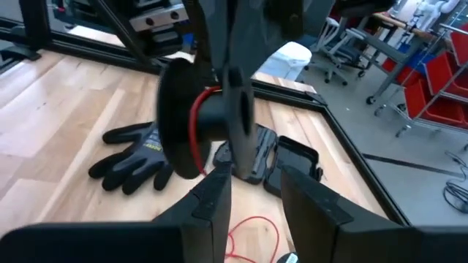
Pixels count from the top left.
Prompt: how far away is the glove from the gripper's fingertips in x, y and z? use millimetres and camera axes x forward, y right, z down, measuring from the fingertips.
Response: (216, -160, 30)

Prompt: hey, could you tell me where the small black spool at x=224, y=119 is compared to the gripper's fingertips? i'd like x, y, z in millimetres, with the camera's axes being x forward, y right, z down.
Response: (-8, -15, -24)

